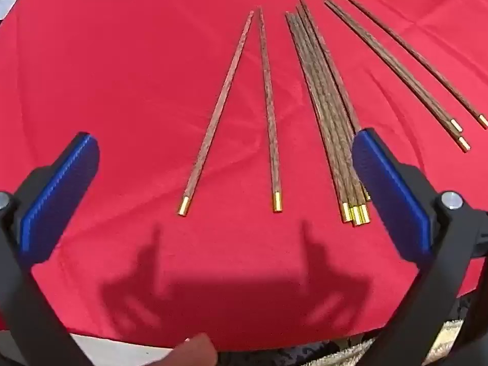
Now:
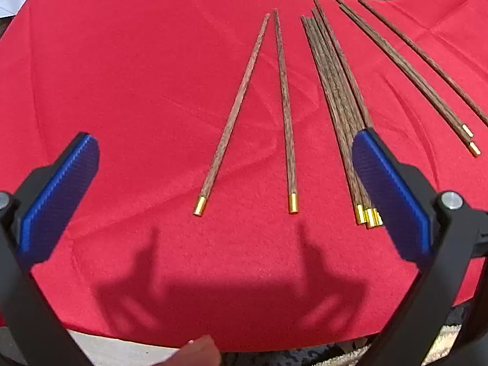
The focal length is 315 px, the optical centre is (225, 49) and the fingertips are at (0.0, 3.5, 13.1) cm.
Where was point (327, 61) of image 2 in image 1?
[311, 57]
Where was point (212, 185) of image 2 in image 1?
[196, 184]
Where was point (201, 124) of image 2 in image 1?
[184, 123]
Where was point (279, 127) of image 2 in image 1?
[262, 125]
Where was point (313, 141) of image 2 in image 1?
[296, 139]
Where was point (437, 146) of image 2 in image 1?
[424, 141]
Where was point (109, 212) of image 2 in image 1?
[93, 213]
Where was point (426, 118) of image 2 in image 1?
[412, 113]
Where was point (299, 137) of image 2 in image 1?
[283, 134]
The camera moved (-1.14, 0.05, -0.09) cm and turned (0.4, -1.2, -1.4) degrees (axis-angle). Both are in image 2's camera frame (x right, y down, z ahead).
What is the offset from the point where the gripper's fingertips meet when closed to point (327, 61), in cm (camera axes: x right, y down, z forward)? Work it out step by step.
Match in image 1: (311, 57)
Lens distortion: small
Corrected for the turn = (311, 57) rotated by (-0.4, 1.2, 1.4) degrees = (318, 61)
Parallax in x = 318 − 327 = -9 px, too small to triangulate
Depth by eye ≈ 31.8 cm
Right of the camera ≈ 10.7 cm
Down from the camera ≈ 1.3 cm
Offset = (right, down, depth) − fingertips = (10.7, 1.3, 31.8) − (0.0, 3.5, 13.1) = (10.7, -2.2, 18.7) cm
Between the fingers? no
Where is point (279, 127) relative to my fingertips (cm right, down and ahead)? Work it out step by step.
Match in image 1: (262, 125)
Lens distortion: too large to triangulate
Depth by eye ≈ 27.3 cm
Right of the camera ≈ 4.9 cm
Down from the camera ≈ 7.0 cm
Offset = (right, down, depth) − fingertips = (4.9, 7.0, 27.3) − (0.0, 3.5, 13.1) = (4.9, 3.5, 14.2) cm
Between the fingers? no
